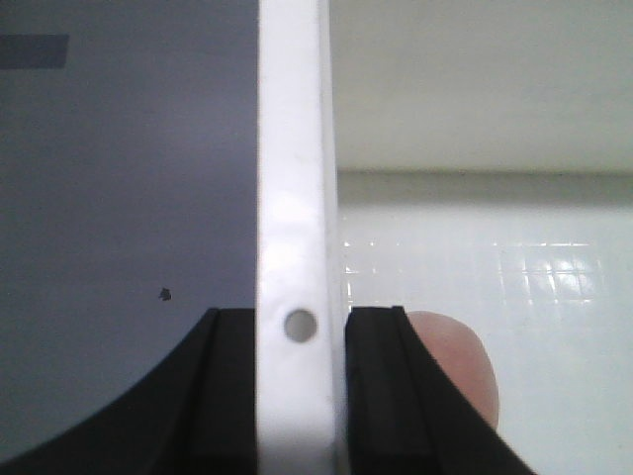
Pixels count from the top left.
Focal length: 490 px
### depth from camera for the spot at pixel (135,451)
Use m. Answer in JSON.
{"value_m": 0.063}

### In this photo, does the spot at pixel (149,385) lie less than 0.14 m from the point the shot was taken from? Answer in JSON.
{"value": true}

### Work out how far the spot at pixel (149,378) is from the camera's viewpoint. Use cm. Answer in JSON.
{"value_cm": 8.2}

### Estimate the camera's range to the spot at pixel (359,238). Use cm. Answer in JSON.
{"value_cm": 33.3}

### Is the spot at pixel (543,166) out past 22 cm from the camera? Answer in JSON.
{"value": true}

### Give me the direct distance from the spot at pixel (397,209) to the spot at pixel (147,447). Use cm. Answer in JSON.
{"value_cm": 29.6}

